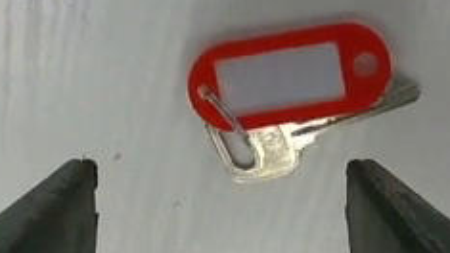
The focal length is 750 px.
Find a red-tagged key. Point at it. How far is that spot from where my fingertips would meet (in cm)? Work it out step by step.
Where the fingertips would meet: pixel (222, 173), depth: about 14.9 cm
Red-tagged key: pixel (301, 75), depth: about 18.1 cm
Ahead = object depth - fingertip depth = 18.1 - 14.9 = 3.2 cm
Right of the fingertips: about 1.9 cm
Down from the fingertips: about -2.0 cm
Distance = sqrt(ahead^2 + right^2 + down^2) = sqrt(3.2^2 + 1.9^2 + (-2.0)^2) = 4.2 cm
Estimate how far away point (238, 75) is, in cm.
18.2
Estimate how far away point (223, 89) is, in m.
0.184
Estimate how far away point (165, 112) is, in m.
0.188
